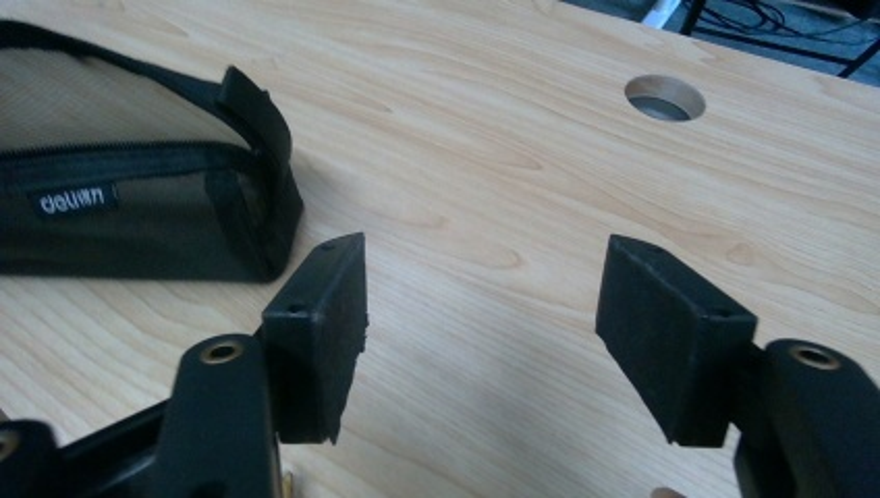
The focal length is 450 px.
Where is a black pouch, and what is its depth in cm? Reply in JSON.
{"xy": [148, 187], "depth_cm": 14.6}
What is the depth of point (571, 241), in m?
0.216
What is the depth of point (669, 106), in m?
0.292
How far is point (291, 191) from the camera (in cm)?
20.0
